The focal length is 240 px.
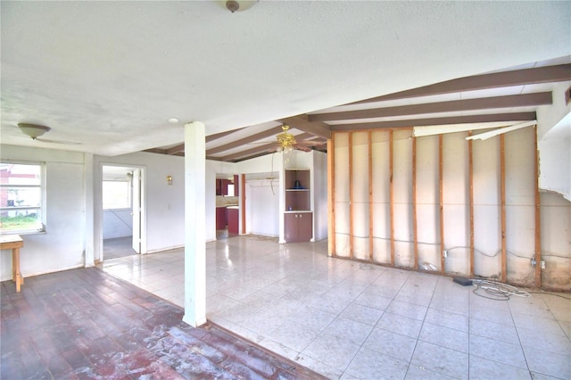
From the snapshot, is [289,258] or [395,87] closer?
[395,87]

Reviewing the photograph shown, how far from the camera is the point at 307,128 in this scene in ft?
15.1

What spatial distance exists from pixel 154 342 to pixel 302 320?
1536mm

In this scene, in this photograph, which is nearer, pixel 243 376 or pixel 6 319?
pixel 243 376

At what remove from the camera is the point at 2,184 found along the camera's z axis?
13.7 feet

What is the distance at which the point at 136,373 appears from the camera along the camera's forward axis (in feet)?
6.57

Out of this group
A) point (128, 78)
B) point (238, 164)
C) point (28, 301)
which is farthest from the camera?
point (238, 164)

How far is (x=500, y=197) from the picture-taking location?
12.8ft

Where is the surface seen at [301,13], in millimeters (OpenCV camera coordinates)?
(65, -737, 1021)

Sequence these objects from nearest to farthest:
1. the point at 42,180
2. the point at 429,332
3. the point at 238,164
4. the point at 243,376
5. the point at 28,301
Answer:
1. the point at 243,376
2. the point at 429,332
3. the point at 28,301
4. the point at 42,180
5. the point at 238,164

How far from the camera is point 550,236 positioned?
11.8ft

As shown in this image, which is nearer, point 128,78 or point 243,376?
point 128,78

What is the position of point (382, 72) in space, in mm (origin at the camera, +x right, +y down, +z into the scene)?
(622, -753, 1566)

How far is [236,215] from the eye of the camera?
8945mm

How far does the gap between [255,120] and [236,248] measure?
4547 mm

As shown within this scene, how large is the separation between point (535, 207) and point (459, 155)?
1.26 meters

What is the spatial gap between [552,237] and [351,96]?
4007mm

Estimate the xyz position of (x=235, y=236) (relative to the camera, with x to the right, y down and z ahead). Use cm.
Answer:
(-168, 159, 829)

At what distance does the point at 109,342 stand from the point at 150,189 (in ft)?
13.9

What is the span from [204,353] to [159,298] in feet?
5.16

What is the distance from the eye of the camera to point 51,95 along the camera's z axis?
1911 millimetres

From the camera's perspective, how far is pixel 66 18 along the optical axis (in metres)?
1.04

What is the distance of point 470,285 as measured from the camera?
12.5 feet
